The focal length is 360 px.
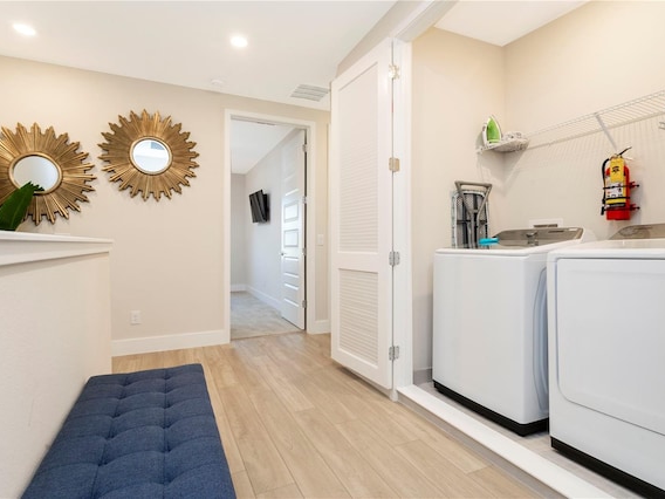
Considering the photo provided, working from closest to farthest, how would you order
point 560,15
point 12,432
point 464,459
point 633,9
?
point 12,432 → point 464,459 → point 633,9 → point 560,15

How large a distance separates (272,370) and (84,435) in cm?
189

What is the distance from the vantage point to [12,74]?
9.99ft

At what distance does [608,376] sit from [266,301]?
5.32 m

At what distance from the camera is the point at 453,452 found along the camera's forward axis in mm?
1747

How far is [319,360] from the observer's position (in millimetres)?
3174

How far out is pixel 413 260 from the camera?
8.07 ft

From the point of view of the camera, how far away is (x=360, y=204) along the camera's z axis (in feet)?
8.54

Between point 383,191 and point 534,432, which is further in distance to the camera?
point 383,191

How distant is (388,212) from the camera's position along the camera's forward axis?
2334 mm

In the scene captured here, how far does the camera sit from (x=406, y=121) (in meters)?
2.33

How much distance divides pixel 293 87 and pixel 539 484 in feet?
11.8

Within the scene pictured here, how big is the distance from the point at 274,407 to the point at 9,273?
173 cm

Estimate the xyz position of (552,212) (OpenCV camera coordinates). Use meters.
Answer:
(1.54, -0.26, 2.55)

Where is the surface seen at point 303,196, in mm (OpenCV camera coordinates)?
(-343, -637, 4340)

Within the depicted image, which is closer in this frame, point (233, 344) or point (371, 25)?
point (371, 25)

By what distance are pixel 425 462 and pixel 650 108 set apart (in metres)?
2.25

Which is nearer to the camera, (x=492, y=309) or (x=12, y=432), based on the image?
(x=12, y=432)

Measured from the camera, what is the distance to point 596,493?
4.44 ft

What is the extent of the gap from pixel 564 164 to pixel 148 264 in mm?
3554

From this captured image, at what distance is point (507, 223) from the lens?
9.32 ft

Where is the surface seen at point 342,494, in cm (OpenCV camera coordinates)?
(4, 99, 147)

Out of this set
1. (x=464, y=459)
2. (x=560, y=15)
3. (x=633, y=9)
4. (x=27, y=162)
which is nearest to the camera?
(x=464, y=459)
